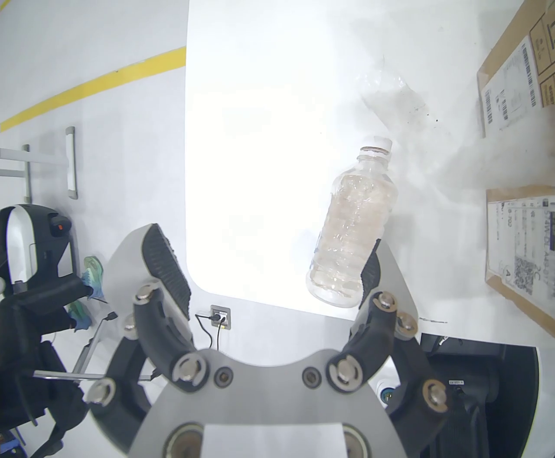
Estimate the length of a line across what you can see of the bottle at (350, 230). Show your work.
Physical span: about 17.9 cm
Endpoints: (326, 302), (383, 137)
Apparent span = sqrt((383 - 326)^2 + (302 - 137)^2) = 175 px
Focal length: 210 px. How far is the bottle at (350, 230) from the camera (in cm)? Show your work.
Distance = focal length * physical span / apparent span = 210 * 17.9 / 175 = 21.5 cm
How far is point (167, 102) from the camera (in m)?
1.03
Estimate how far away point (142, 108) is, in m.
1.08
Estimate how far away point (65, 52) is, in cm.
126.4
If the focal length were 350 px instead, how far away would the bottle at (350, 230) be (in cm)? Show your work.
Distance = focal length * physical span / apparent span = 350 * 17.9 / 175 = 35.8 cm
